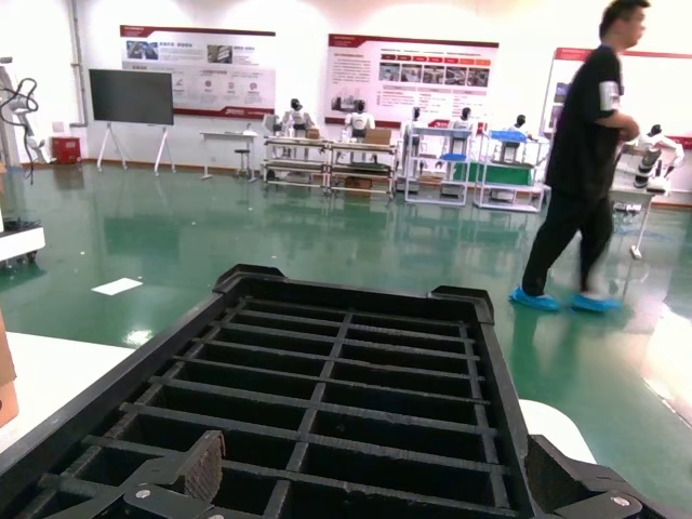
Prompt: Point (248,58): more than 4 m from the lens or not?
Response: yes

